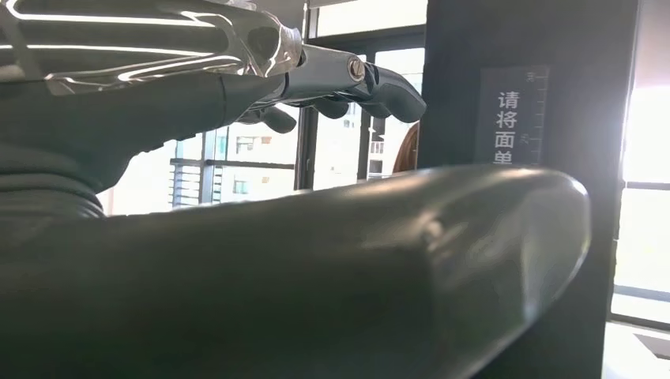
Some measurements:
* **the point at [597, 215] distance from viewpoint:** 253 millimetres
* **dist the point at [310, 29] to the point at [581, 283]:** 3219 millimetres
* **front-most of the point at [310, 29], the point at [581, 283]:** the point at [581, 283]
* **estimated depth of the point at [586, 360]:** 257 millimetres
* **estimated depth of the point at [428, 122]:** 307 millimetres
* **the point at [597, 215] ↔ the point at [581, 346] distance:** 101 millimetres
